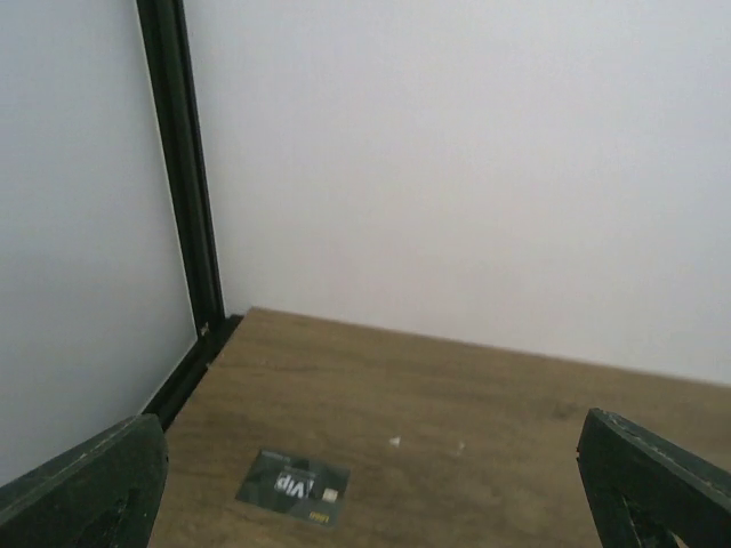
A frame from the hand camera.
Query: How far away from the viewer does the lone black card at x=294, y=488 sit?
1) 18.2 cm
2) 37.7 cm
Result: 2
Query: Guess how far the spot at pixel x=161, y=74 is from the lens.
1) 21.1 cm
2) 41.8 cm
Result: 2
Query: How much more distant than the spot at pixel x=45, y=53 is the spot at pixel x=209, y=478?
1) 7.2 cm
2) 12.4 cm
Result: 1
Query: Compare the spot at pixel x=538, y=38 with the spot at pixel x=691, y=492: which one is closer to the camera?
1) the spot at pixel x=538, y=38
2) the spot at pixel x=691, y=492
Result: 2
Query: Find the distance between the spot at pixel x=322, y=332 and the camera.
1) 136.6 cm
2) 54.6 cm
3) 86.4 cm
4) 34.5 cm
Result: 2
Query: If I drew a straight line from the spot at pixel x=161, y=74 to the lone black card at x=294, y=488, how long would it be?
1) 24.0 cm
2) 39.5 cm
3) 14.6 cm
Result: 2
